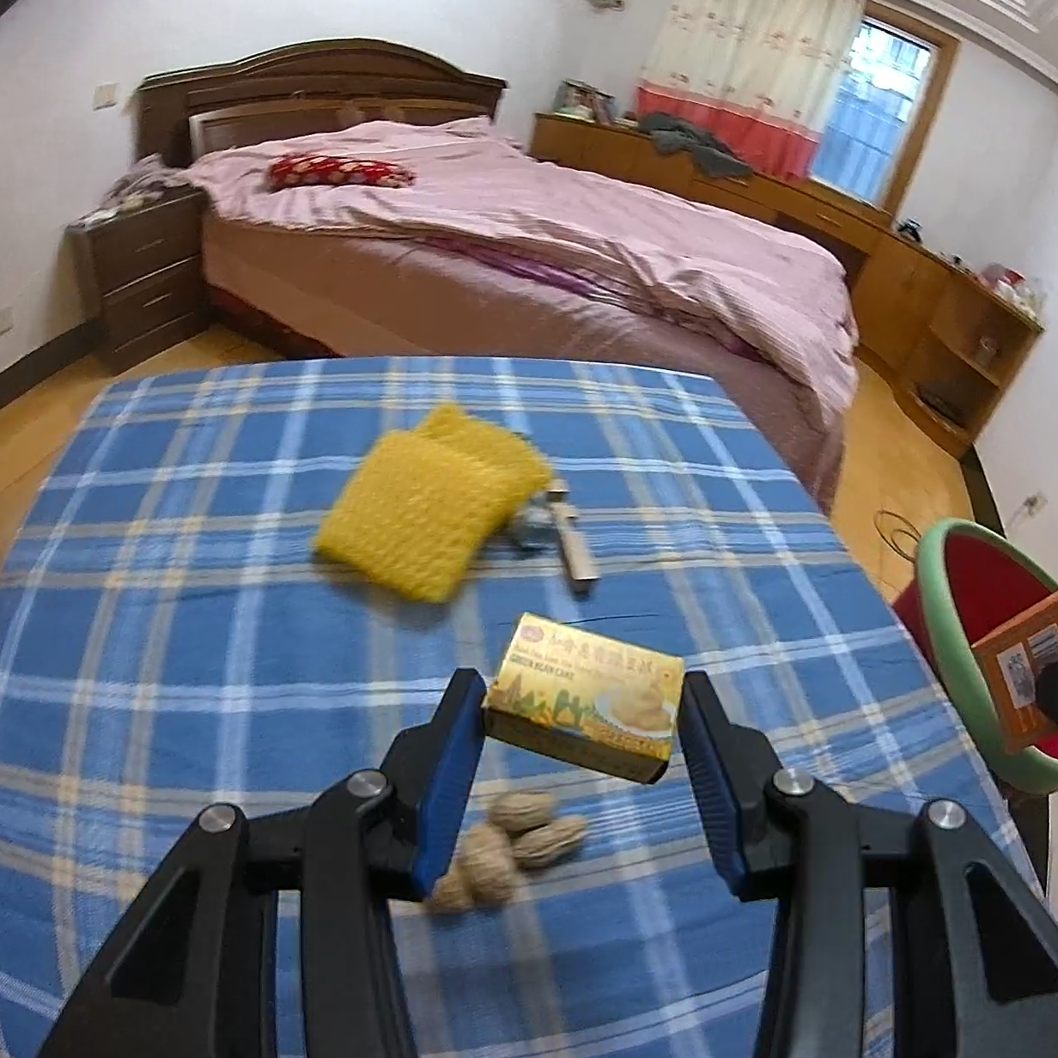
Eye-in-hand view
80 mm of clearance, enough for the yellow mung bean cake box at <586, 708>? Yes.
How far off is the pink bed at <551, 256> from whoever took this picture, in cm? The depth of the pink bed at <551, 256> is 88.2 cm.
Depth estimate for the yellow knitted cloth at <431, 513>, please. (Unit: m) The camera is separated from the yellow knitted cloth at <431, 513> by 0.239 m.
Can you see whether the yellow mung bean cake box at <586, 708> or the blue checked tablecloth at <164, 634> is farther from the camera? Between the yellow mung bean cake box at <586, 708> and the blue checked tablecloth at <164, 634>, the more distant from the lens is the blue checked tablecloth.
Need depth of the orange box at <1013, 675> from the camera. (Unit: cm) The distance from the camera to the orange box at <1013, 675> is 13.0 cm.
